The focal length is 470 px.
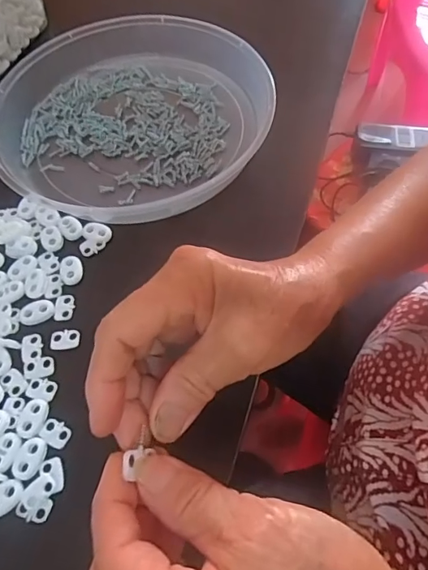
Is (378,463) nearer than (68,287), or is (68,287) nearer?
(378,463)

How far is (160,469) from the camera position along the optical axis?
0.21 metres

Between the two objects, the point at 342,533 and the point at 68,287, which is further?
the point at 68,287

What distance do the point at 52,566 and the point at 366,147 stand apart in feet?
2.19

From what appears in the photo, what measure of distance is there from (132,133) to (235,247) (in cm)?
14.3

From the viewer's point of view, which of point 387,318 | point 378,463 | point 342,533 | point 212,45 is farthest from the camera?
point 212,45

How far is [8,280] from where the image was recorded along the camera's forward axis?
0.35 meters

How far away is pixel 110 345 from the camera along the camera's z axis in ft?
0.67

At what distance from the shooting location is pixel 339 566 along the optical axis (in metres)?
0.18

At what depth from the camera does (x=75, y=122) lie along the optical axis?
0.42m

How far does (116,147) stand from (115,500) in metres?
0.29

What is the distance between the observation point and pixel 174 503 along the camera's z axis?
0.20 metres

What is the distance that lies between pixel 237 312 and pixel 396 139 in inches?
25.44

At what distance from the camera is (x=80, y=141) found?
0.41 meters

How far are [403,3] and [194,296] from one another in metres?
1.19

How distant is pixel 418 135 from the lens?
2.378 feet

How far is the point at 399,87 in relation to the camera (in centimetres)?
135.6

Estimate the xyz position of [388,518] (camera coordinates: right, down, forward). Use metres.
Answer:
(0.111, 0.146, 0.306)

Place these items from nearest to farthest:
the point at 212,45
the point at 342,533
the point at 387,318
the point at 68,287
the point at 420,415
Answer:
the point at 342,533 < the point at 420,415 < the point at 68,287 < the point at 387,318 < the point at 212,45

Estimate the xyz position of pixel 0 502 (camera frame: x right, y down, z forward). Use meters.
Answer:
(-0.117, 0.119, 0.288)

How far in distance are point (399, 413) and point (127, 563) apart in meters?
0.21

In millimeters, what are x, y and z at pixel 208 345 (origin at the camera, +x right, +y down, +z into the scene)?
(-2, 26, 215)

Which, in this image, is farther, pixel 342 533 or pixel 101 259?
pixel 101 259
